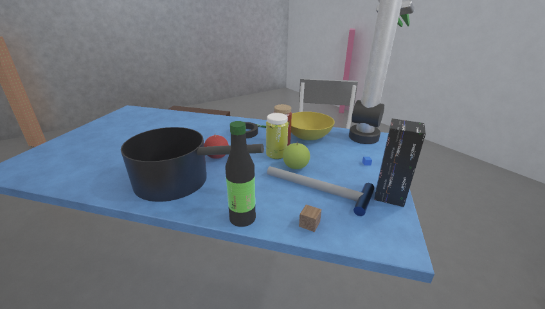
Q: Along the viewing direction, how far away is the pot at (173, 171), in mm?
A: 661 mm
Q: Compute the norm of the vector from the pot at (173, 171) to the hammer at (329, 188). (Unit: mm)
A: 385 mm
Q: Work out which of the bowl at (311, 123) and the hammer at (329, 188) is closer to the camera.
A: the hammer
Q: Am I right that the point at (301, 118) is closer to the camera than the point at (406, 163), or not? Reply YES or NO.
A: NO
